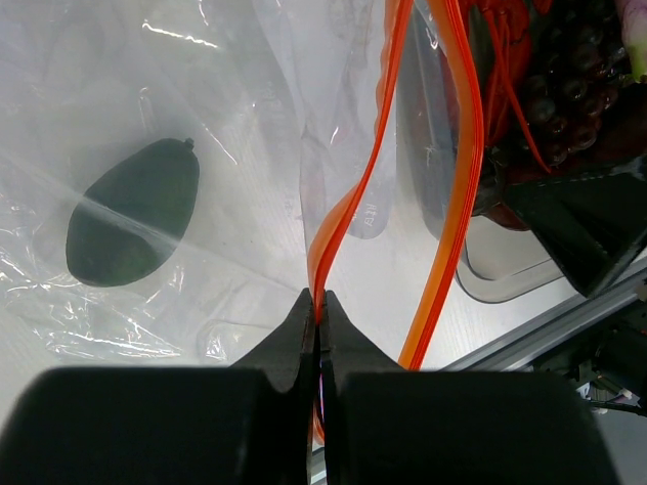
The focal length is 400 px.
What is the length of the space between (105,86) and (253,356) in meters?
0.225

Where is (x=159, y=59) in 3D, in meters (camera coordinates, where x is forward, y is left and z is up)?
(0.243, 0.100, 0.112)

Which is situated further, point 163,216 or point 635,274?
point 635,274

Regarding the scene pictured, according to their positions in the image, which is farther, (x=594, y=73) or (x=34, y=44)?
(x=594, y=73)

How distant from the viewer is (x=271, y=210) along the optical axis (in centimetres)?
29.5

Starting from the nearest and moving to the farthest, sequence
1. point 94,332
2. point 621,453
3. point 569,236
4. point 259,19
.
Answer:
point 569,236 < point 259,19 < point 94,332 < point 621,453

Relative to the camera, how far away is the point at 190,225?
0.279 m

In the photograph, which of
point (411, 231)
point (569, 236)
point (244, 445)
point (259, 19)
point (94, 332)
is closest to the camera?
point (244, 445)

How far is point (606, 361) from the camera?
0.439 meters

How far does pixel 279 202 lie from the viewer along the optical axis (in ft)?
0.967

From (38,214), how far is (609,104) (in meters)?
0.397

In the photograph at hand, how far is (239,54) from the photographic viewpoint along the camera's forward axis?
256 mm

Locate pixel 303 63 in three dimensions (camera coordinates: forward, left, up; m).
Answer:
(0.271, 0.014, 0.121)

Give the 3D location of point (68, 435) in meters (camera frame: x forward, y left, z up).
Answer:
(0.031, 0.020, -0.015)

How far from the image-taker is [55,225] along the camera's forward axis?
0.253 m

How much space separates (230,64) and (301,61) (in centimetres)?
4.8

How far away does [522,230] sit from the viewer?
30.4 cm

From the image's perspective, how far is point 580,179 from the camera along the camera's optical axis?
7.70 inches

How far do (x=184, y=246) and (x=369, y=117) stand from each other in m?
0.165

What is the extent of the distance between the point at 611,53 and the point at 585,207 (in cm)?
14.8

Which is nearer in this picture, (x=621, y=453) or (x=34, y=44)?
(x=34, y=44)

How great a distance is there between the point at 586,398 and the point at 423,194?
14.52 inches

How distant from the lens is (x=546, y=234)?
8.65 inches
